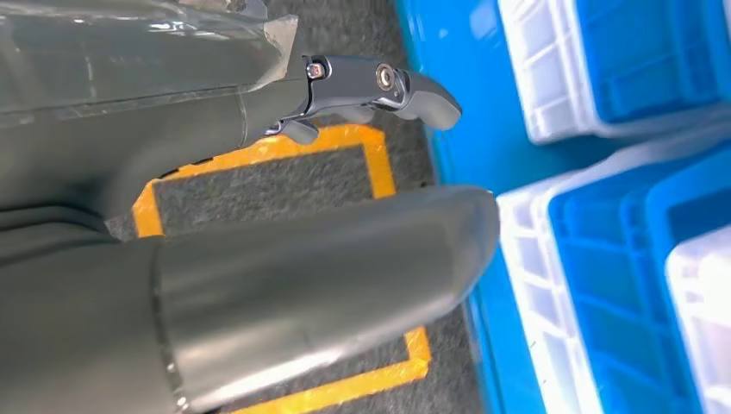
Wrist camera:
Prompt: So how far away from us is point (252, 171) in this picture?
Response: Approximately 69 centimeters.

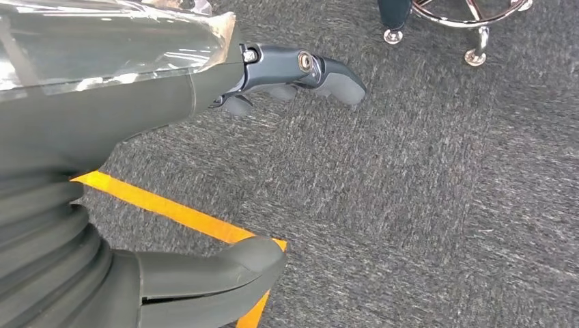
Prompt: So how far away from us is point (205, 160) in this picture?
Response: Approximately 69 centimeters.

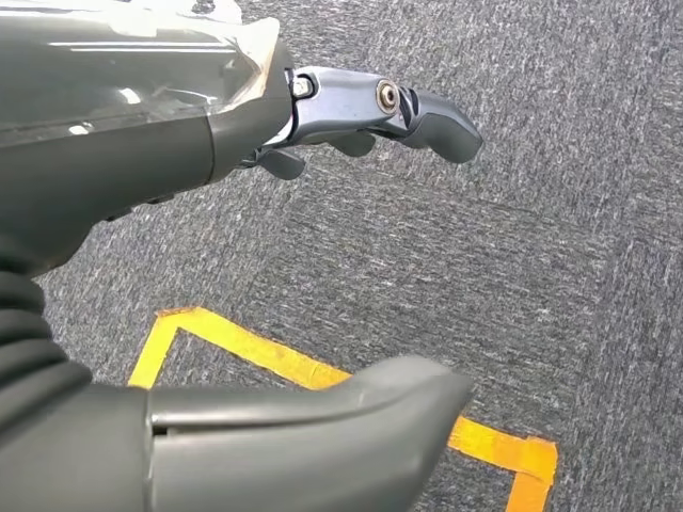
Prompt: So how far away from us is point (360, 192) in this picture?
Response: Approximately 68 centimeters.

